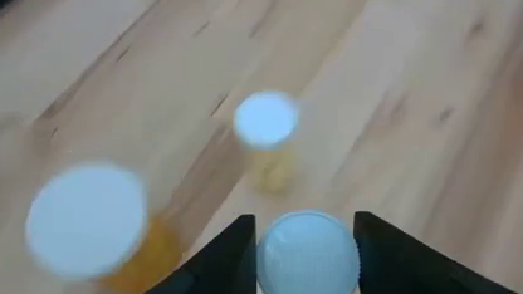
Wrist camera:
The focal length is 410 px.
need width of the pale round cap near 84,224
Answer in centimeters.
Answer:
around 4.5 cm
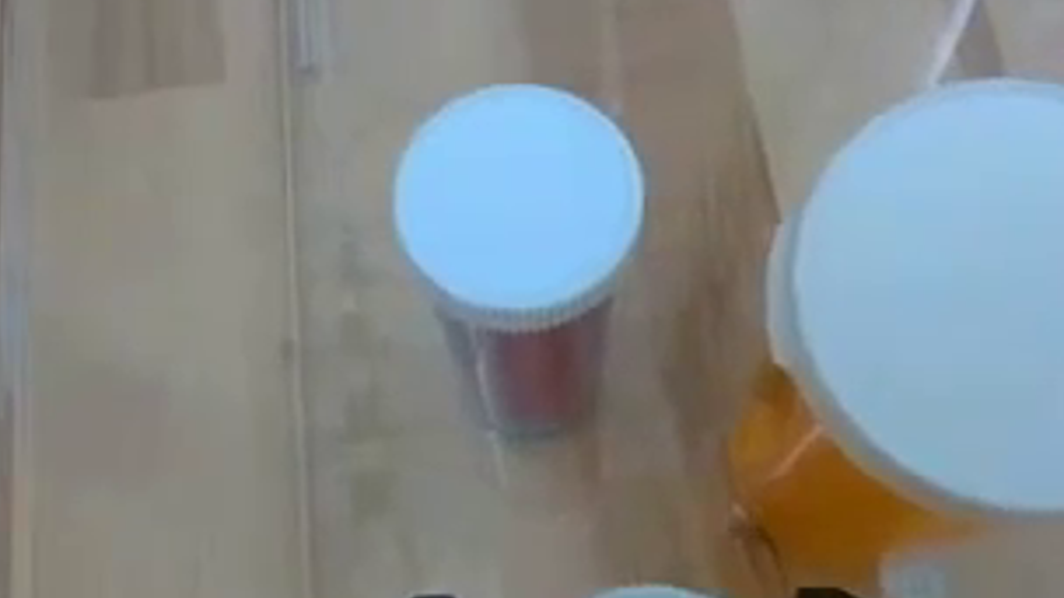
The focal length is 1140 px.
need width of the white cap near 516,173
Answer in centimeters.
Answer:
around 2.5 cm
